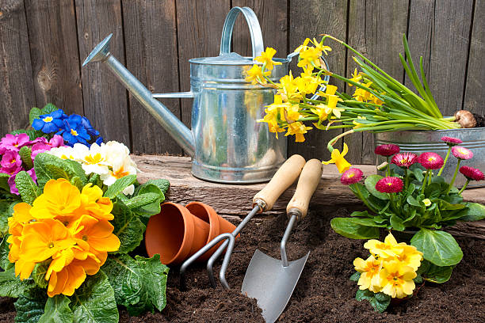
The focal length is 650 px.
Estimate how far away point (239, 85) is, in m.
1.09
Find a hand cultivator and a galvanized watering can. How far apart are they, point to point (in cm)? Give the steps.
Hand cultivator: at (259, 207), depth: about 103.0 cm
Galvanized watering can: at (219, 110), depth: about 111.0 cm
Offset in the image plane: about 17.2 cm
Depth offset = 111.0 - 103.0 = 8.0 cm
Straight-line distance = sqrt(offset in the image plane^2 + depth offset^2) = sqrt(17.2^2 + 8.0^2) = 19.0 cm
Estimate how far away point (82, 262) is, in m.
0.89
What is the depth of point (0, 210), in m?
1.08
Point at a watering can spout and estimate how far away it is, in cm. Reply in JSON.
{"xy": [144, 96], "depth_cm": 112.7}
